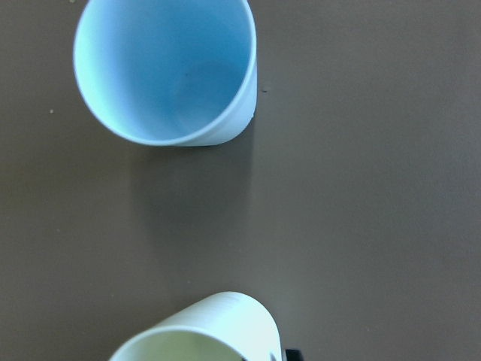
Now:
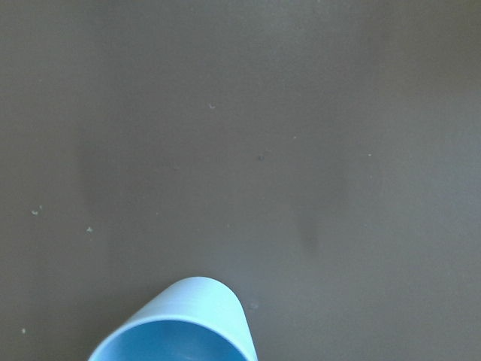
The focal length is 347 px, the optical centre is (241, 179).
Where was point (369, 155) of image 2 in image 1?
out of view
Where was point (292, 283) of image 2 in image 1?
[312, 64]
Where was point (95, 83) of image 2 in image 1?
out of view
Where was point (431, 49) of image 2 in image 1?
out of view
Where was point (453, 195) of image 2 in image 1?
out of view
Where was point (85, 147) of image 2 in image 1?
out of view
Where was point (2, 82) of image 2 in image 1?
out of view
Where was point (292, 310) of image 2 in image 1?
[310, 92]
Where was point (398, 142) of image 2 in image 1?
out of view
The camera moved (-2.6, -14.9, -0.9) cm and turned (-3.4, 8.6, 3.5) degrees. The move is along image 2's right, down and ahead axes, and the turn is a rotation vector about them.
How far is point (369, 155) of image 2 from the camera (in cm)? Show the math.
Match in image 1: out of view, so can't triangulate
Depth ≈ 21.5 cm
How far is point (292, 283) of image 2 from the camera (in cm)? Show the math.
Match in image 1: (312, 64)
Lens distortion: small
Corrected for the turn = (312, 64) rotated by (3.4, -8.6, -3.5) degrees = (252, 40)
Disparity in y = 40 − 283 = -243 px
Pixels from centre = 40 − 179 = -139 px
Depth = (focal length × move down − pixels from centre × move ahead) / disparity = (347 × (-14.9) − (-139) × (-0.9)) / (-243) = (-5170.3 − 125.1) / (-243) = -5295.4 / (-243) = 21.8 cm
